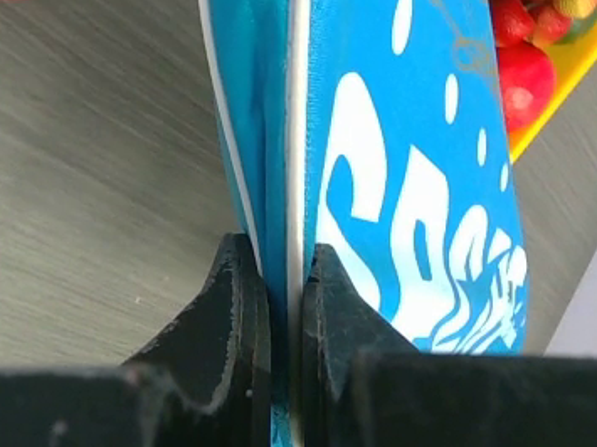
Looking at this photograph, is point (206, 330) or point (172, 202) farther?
point (172, 202)

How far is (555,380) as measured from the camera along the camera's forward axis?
0.038 meters

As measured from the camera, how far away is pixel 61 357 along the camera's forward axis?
40.2cm

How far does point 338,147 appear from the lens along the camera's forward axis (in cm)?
16.2

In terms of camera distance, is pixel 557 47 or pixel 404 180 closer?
pixel 404 180

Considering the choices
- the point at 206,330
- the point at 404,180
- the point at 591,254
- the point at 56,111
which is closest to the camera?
the point at 206,330

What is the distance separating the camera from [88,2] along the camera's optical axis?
33.9cm

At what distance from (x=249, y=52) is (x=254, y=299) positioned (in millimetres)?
46

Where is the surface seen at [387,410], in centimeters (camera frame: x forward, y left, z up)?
(3.6, -0.5, -1.0)

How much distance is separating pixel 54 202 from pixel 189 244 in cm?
9.9

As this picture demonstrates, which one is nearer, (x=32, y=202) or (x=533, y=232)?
(x=32, y=202)

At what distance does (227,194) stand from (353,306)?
345mm

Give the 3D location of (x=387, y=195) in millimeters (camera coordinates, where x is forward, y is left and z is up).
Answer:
(195, -26, 8)

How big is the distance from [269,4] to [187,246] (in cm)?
33.1

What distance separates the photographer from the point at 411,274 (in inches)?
8.71

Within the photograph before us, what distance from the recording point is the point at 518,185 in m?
0.705

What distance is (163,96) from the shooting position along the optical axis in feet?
1.272

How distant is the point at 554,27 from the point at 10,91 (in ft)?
1.313

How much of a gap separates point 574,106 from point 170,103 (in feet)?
1.718

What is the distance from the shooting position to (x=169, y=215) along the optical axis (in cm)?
41.9

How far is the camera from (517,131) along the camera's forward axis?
0.554 metres

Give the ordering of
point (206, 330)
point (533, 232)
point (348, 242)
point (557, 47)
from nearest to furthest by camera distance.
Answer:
point (206, 330)
point (348, 242)
point (557, 47)
point (533, 232)

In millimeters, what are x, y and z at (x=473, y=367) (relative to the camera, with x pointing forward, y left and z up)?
(37, -10, -8)
